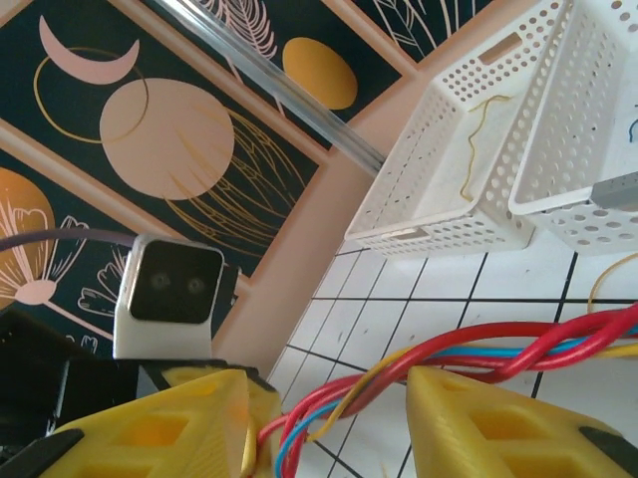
To grasp the white perforated plastic basket @ column 579, row 148, the jaws have to slide right.
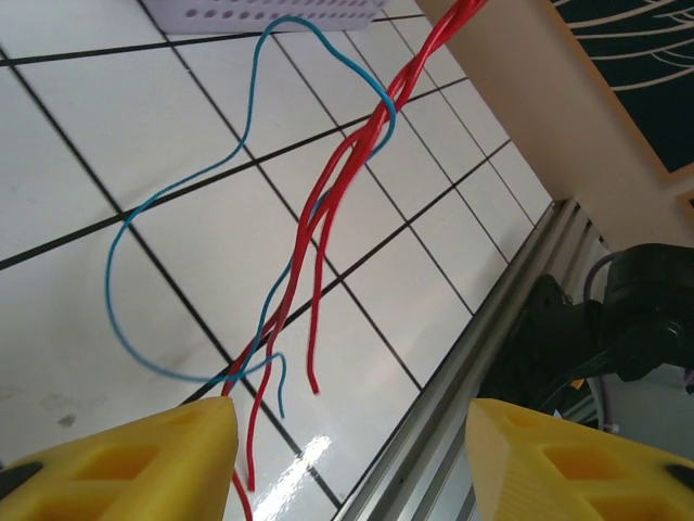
To grasp the white perforated plastic basket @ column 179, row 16, the jaws have to slide left.
